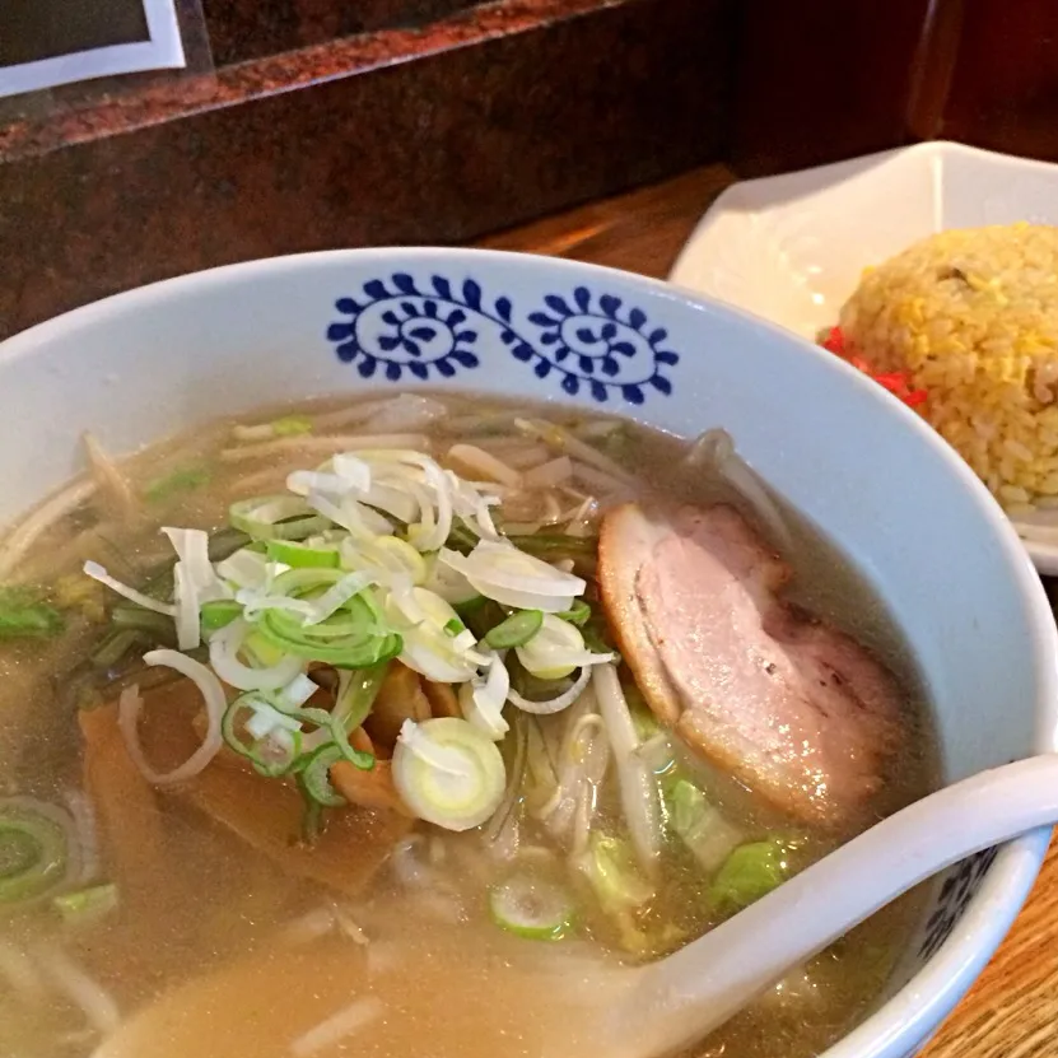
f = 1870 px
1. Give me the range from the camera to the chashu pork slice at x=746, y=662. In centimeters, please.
The camera sees the chashu pork slice at x=746, y=662 at a depth of 39.0cm.
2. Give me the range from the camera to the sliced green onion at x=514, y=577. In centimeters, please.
The camera sees the sliced green onion at x=514, y=577 at a depth of 37.9cm.
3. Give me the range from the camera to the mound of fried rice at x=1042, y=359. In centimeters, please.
The camera sees the mound of fried rice at x=1042, y=359 at a depth of 48.0cm.
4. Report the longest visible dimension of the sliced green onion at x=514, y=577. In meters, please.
Judging from the image, the sliced green onion at x=514, y=577 is about 0.029m long.
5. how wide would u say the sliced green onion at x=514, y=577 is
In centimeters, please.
The sliced green onion at x=514, y=577 is roughly 1.5cm across.
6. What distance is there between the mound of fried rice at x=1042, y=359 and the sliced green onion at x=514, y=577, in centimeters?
The sliced green onion at x=514, y=577 lies at a distance from the mound of fried rice at x=1042, y=359 of about 17.5cm.
